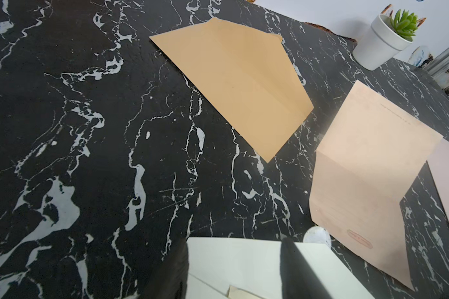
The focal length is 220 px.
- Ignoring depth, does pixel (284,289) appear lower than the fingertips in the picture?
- Yes.
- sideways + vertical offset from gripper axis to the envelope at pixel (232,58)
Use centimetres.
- 0.5 centimeters to the left and 2.6 centimeters up in the gripper's frame.
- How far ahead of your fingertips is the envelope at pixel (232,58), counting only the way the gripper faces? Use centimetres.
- About 27.9 centimeters, forward only.
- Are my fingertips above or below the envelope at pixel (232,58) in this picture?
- The fingertips appear below the envelope at pixel (232,58) in the picture.
